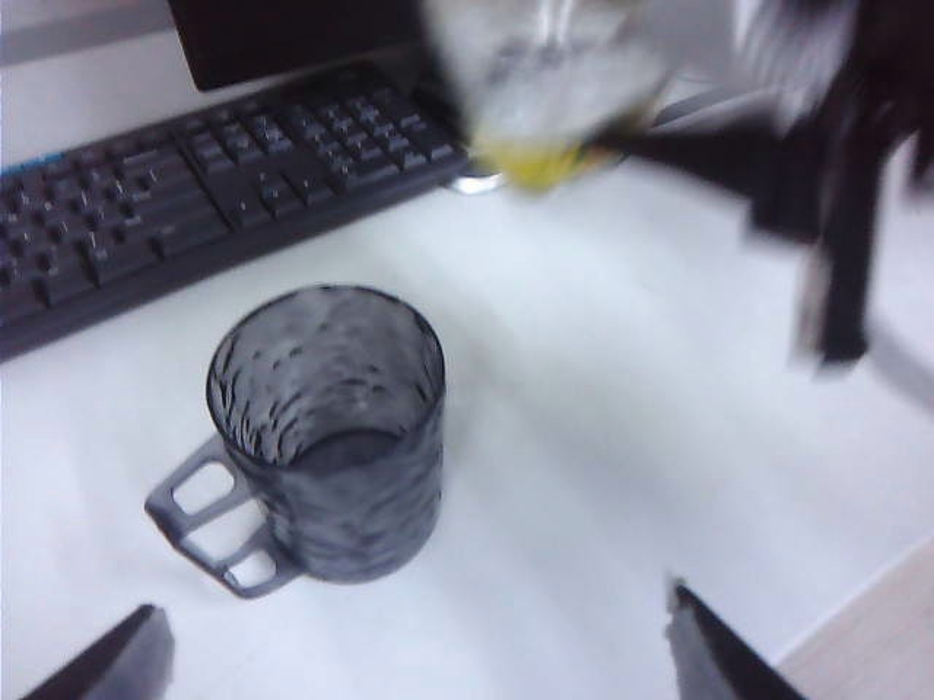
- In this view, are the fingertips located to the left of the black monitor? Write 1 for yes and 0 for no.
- 0
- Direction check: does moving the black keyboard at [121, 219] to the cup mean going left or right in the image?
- Right.
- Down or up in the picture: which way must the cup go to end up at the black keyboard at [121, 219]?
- Up.
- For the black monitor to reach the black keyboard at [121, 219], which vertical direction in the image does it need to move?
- Down.
